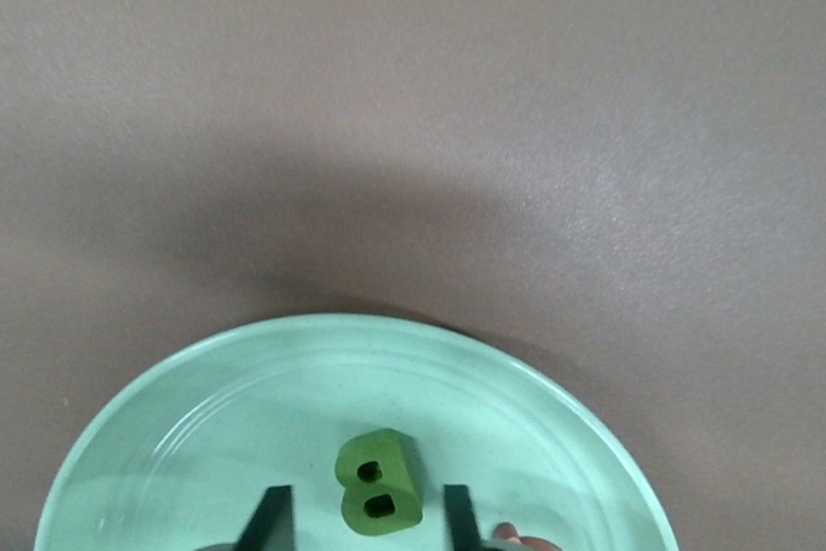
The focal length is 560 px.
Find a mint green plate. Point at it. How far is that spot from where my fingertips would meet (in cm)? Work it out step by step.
Where the fingertips would meet: at (366, 514), depth: about 16.4 cm
Mint green plate: at (251, 410), depth: about 17.6 cm
Ahead = object depth - fingertip depth = 17.6 - 16.4 = 1.2 cm
Right of the fingertips: about -3.7 cm
Down from the fingertips: about -2.8 cm
Distance = sqrt(ahead^2 + right^2 + down^2) = sqrt(1.2^2 + (-3.7)^2 + (-2.8)^2) = 4.8 cm
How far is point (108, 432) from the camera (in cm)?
16.3
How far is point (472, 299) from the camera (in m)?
0.171
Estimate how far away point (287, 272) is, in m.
0.175
